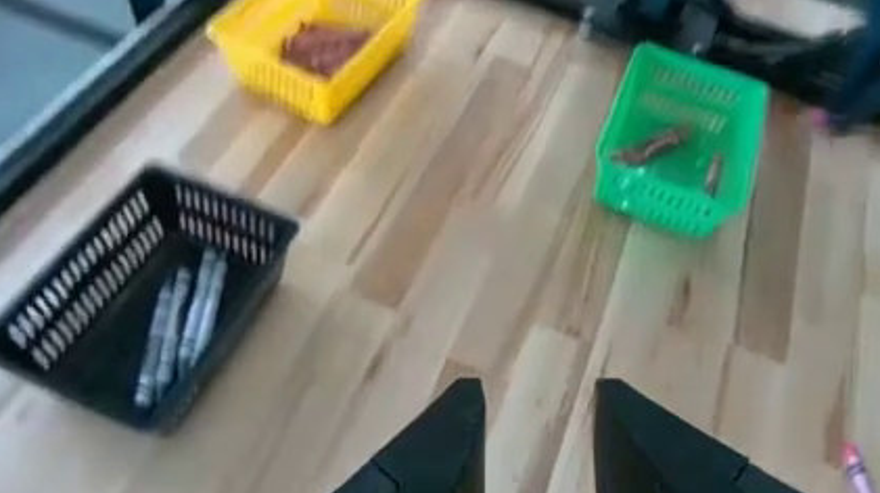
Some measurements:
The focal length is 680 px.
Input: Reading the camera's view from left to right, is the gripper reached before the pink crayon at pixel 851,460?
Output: yes
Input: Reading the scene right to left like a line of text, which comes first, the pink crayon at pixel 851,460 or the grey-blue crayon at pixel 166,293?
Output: the pink crayon
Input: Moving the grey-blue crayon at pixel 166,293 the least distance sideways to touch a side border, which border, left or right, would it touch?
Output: left
